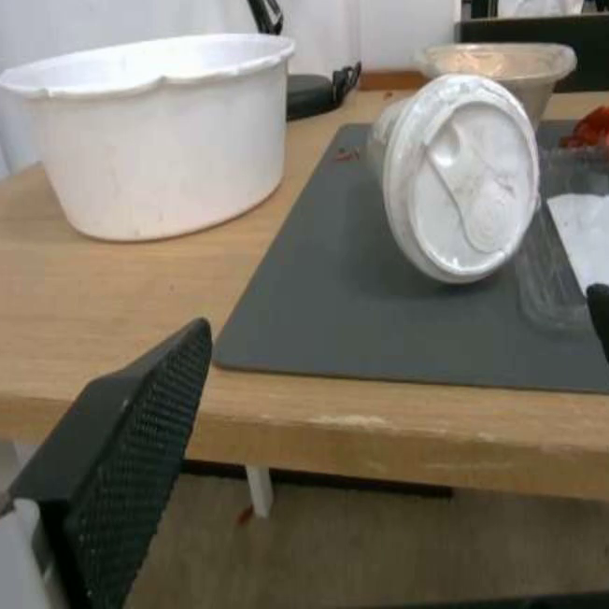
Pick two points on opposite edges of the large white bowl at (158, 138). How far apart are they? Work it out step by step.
Physical span ≈ 18.2 cm
Endpoints: (41, 155), (285, 120)
Span in pixels = √((285 − 41)² + (155 − 120)²) = 246 px
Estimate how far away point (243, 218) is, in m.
0.371
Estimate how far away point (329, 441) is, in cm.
19.5
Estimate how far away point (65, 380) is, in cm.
23.1
